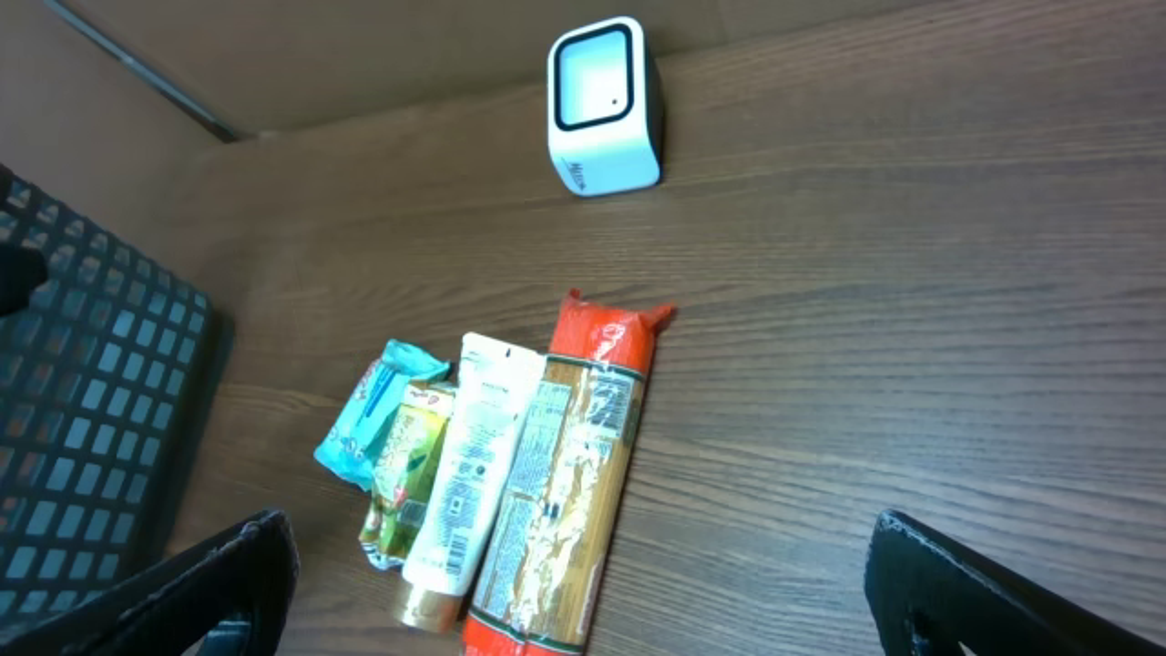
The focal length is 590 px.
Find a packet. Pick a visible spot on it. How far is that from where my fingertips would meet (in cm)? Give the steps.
Where the fingertips would meet: pixel (576, 542), depth ≈ 9.5 cm
Packet: pixel (410, 454), depth ≈ 44.6 cm
Forward = object depth - fingertip depth = 44.6 - 9.5 = 35.1 cm
Right of the fingertips ≈ -12.6 cm
Down from the fingertips ≈ 6.3 cm
Straight-line distance = √(forward² + right² + down²) = √(35.1² + (-12.6)² + 6.3²) = 37.8 cm
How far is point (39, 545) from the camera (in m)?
0.492
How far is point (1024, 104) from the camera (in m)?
0.406
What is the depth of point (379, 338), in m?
0.585
